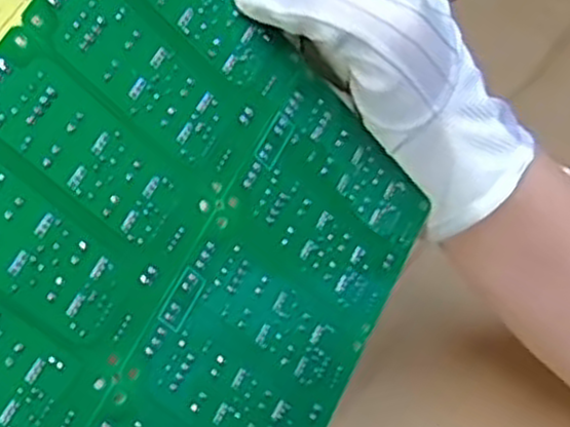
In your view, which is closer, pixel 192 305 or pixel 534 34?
pixel 192 305

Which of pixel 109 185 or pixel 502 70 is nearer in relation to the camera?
pixel 109 185

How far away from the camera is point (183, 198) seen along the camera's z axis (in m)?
0.262

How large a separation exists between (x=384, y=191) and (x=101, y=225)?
0.129m

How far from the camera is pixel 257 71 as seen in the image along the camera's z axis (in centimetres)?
28.6

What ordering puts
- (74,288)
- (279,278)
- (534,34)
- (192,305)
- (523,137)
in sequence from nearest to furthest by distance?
(74,288)
(192,305)
(279,278)
(523,137)
(534,34)

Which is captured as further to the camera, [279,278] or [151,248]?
[279,278]

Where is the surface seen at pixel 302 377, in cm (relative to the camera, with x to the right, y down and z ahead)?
(0.6, 6.1, 29.0)

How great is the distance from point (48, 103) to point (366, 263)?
0.465 feet

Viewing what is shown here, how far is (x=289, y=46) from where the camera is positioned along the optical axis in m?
0.297

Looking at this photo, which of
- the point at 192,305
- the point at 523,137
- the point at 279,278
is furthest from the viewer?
the point at 523,137

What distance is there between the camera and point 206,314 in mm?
265

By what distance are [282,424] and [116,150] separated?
0.380ft

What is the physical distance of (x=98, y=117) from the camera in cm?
24.5

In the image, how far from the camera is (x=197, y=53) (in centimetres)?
27.1

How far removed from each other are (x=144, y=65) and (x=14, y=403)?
4.54 inches

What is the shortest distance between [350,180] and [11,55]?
5.50 inches

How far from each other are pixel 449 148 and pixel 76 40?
5.70 inches

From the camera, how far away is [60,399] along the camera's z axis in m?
0.227

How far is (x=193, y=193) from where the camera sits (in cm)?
26.5

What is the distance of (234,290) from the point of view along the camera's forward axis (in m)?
0.274

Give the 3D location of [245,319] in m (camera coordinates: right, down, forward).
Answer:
(-0.014, 0.038, 0.276)

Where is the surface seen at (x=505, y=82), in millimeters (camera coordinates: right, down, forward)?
(185, -110, 697)
